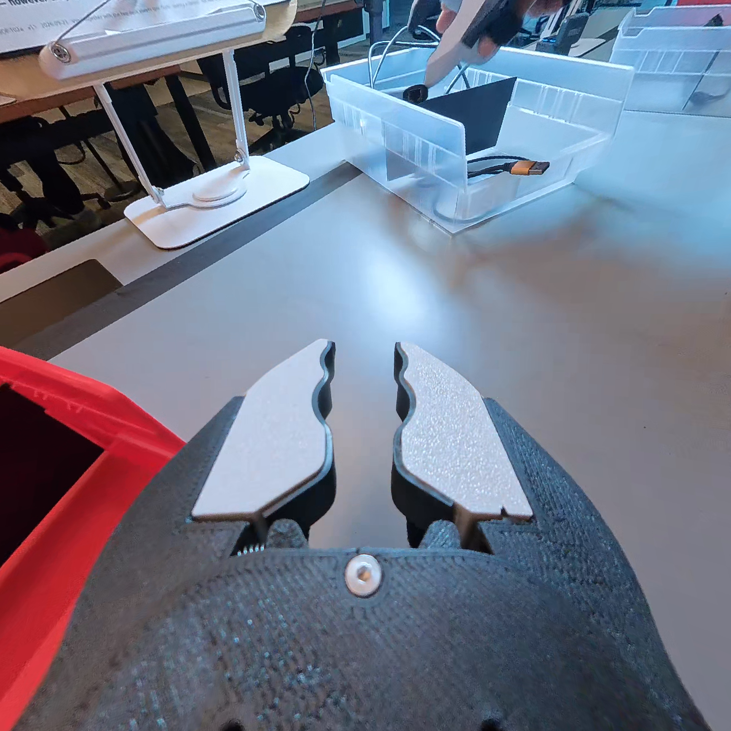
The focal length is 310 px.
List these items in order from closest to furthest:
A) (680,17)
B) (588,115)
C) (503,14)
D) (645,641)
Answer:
(645,641), (503,14), (588,115), (680,17)

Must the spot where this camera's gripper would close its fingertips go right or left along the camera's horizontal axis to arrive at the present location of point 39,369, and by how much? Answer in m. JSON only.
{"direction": "left", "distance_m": 0.134}

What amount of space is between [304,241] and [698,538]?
1.276 feet

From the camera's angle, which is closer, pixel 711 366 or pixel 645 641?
pixel 645 641

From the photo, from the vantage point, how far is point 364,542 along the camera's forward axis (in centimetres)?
17.1

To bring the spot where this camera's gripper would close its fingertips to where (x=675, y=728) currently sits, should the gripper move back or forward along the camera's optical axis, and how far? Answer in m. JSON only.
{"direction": "back", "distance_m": 0.105}

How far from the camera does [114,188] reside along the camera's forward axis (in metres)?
2.113

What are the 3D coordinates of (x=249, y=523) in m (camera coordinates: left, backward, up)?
(0.023, -0.062, -0.032)

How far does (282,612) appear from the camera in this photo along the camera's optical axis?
0.046 meters

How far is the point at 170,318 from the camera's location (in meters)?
0.293

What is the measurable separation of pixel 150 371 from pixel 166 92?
4884mm

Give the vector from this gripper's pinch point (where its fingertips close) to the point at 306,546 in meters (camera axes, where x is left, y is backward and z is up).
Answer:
(0.011, 0.088, -0.042)

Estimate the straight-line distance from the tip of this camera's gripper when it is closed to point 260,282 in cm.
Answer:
21.5

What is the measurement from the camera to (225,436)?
80mm

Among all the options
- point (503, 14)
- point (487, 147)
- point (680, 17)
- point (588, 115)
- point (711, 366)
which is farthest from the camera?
point (680, 17)

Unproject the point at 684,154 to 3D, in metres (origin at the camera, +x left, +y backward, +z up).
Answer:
(-0.417, -0.401, 0.276)

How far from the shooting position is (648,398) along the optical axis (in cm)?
20.7

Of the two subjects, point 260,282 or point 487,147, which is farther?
point 487,147

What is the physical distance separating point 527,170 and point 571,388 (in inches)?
8.32

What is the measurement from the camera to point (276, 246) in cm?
35.0

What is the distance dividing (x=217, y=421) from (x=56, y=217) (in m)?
2.717

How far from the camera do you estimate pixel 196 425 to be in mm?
222

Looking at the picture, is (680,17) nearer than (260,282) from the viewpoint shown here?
No

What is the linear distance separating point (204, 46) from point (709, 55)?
0.723 m

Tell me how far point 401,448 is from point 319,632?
0.134 ft

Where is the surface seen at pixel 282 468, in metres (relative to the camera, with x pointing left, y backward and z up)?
(0.019, -0.072, -0.024)

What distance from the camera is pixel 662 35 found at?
475 millimetres
